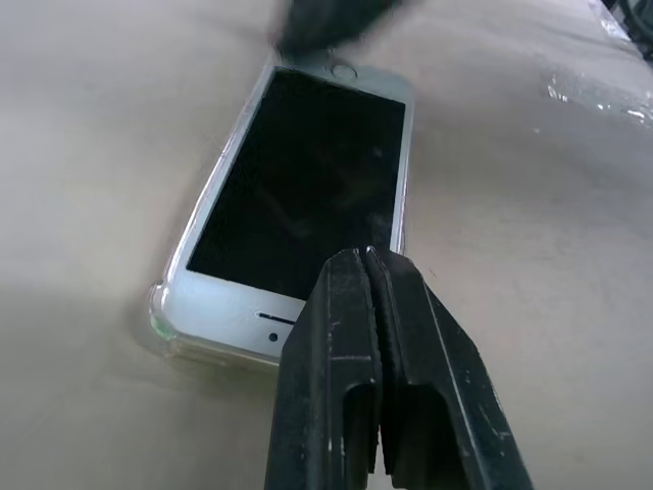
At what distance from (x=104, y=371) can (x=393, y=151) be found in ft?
0.34

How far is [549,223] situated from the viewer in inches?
5.79

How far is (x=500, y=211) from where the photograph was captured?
143 mm

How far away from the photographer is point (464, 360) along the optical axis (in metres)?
0.06

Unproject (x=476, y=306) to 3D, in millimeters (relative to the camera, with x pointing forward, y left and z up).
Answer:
(117, -44, -18)

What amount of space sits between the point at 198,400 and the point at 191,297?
2.3 centimetres

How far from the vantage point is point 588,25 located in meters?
0.29

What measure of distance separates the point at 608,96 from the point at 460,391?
0.25 meters

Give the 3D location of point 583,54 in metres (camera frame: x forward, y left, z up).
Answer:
(0.257, -0.165, 0.124)

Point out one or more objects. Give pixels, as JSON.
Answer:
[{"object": "clear plastic phone case", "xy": [159, 311]}]

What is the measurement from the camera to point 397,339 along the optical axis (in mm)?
62

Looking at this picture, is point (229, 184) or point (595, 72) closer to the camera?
point (229, 184)

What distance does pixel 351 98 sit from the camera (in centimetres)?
14.8

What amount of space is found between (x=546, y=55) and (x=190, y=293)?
0.842 feet

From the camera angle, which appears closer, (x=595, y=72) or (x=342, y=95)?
(x=342, y=95)

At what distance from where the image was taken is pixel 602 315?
0.415 feet

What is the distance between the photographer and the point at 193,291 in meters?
0.10

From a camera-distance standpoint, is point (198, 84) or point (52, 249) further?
point (198, 84)
